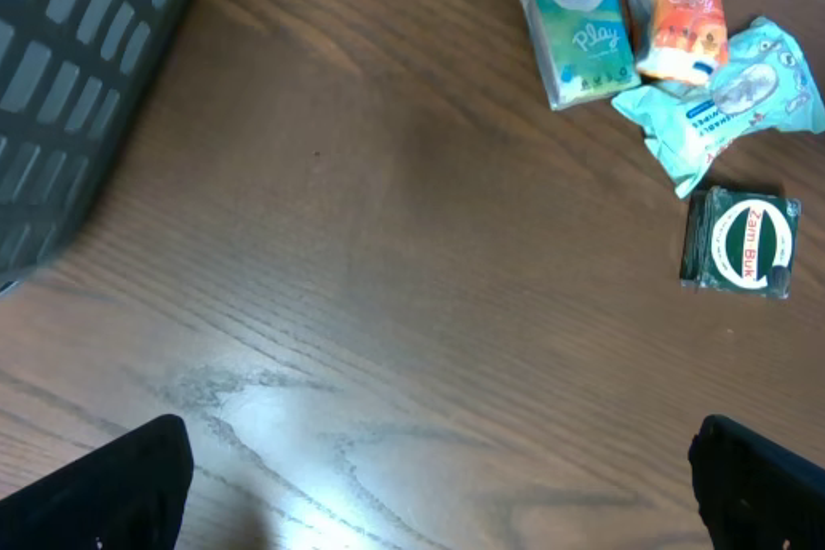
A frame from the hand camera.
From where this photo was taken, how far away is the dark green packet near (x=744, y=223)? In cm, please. 32.3 cm
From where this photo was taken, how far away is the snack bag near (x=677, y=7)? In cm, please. 29.3 cm
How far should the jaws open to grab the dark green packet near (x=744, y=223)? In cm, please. 6.6 cm
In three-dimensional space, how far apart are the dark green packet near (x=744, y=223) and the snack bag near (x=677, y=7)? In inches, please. 5.4 in
